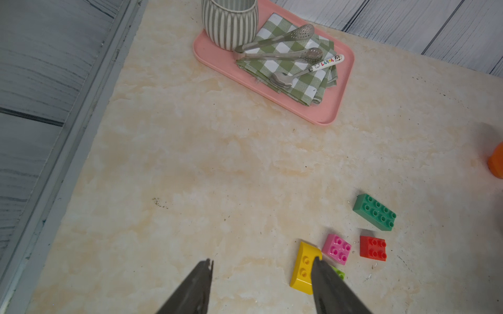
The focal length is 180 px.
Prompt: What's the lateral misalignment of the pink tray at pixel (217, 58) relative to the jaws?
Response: 0.076 m left

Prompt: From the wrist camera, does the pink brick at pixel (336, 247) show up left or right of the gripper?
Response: Right

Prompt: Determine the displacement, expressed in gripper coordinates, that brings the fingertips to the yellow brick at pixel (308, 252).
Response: 0.075 m right, 0.138 m down, 0.118 m forward

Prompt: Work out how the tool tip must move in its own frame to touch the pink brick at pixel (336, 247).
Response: 0.120 m right, 0.138 m down, 0.126 m forward

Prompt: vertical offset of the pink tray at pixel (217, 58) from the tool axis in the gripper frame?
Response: 0.110 m up

